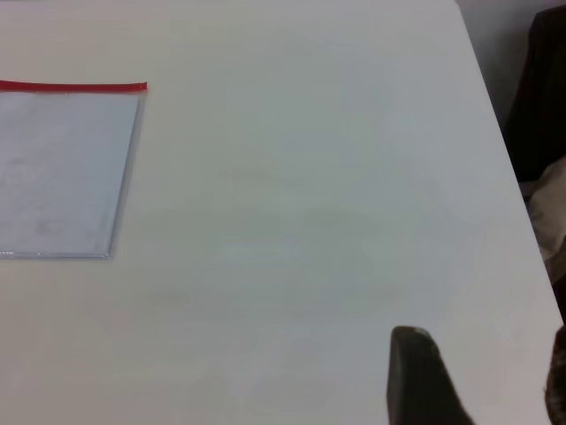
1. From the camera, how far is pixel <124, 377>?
around 412 mm
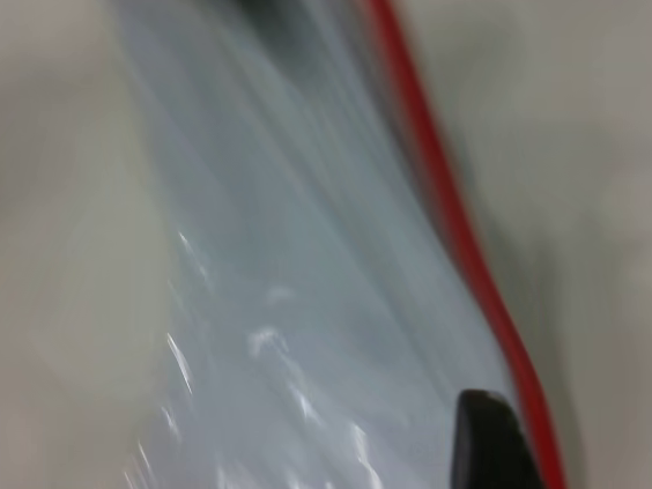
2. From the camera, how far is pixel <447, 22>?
around 363 mm
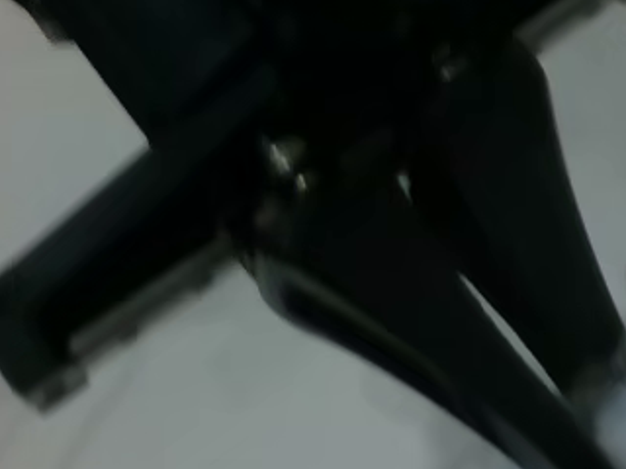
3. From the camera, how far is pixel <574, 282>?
around 181 mm
